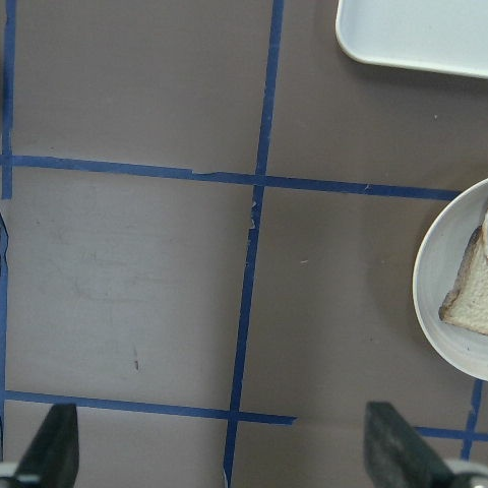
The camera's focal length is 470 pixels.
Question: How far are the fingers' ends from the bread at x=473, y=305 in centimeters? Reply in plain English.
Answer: The gap is 38.1 centimeters.

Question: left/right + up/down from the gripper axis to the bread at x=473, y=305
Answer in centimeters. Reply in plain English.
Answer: Move the gripper 25.8 centimeters right and 2.9 centimeters down.

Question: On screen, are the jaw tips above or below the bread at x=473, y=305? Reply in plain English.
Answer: In the picture, the jaw tips are below the bread at x=473, y=305.

